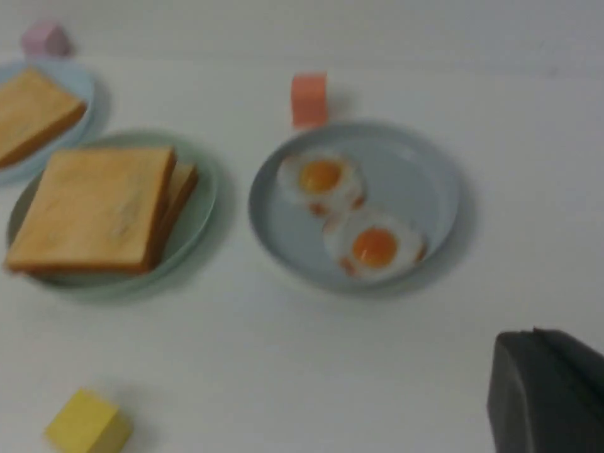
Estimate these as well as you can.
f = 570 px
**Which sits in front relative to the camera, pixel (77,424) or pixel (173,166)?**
pixel (77,424)

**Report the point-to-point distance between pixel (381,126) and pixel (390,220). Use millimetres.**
around 113 mm

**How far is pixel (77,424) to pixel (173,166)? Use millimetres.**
around 239 mm

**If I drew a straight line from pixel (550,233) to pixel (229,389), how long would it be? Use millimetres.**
around 294 mm

